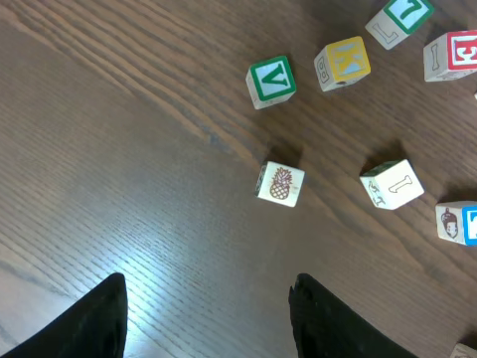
To fit around the pineapple block @ (279, 182), the fingers should spread 3.2 centimeters.
A string stretched from the cube @ (390, 182) to the pineapple block @ (279, 182) would measure 8.6 centimeters.
